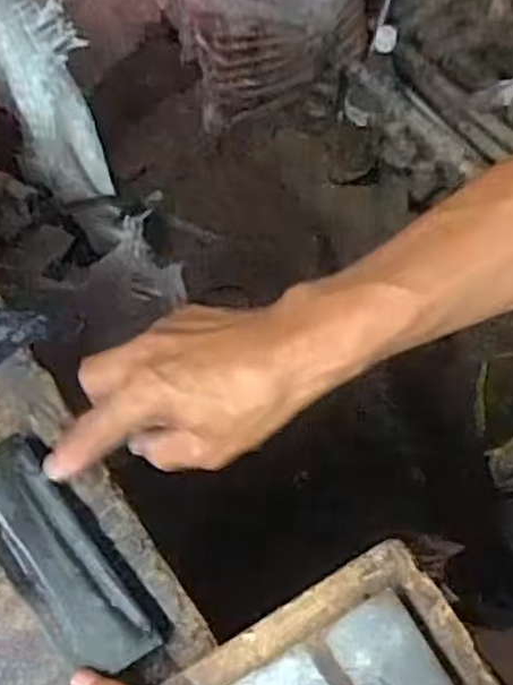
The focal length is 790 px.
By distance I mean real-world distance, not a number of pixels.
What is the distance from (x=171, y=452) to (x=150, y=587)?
3.12 inches

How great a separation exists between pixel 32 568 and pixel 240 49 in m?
1.206

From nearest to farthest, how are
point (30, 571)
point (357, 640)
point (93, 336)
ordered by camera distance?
point (357, 640) < point (30, 571) < point (93, 336)

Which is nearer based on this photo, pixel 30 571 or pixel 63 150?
pixel 30 571

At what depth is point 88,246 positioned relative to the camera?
2.693 ft

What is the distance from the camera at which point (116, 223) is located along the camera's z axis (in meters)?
0.795

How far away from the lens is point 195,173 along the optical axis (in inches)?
62.22

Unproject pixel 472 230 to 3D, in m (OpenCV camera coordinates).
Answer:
(0.099, -0.049, 0.386)

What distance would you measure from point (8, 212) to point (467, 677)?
675 mm

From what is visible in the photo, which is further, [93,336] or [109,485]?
[93,336]

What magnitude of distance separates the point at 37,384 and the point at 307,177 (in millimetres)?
1162

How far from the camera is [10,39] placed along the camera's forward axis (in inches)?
30.13

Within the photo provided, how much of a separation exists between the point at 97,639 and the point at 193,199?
123.3 cm

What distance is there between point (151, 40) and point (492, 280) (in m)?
1.459

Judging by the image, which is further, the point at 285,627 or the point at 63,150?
the point at 63,150

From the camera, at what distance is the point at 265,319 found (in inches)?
16.11

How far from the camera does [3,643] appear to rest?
0.418 metres

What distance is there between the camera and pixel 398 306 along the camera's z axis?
15.32 inches

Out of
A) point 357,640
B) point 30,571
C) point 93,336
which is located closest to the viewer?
point 357,640

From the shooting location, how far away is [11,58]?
0.776 metres

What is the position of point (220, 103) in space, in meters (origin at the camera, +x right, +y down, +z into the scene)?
(-0.068, -0.418, 1.540)

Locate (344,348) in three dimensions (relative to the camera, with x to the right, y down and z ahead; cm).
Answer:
(4.3, 0.5, 39.4)

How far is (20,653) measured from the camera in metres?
0.415
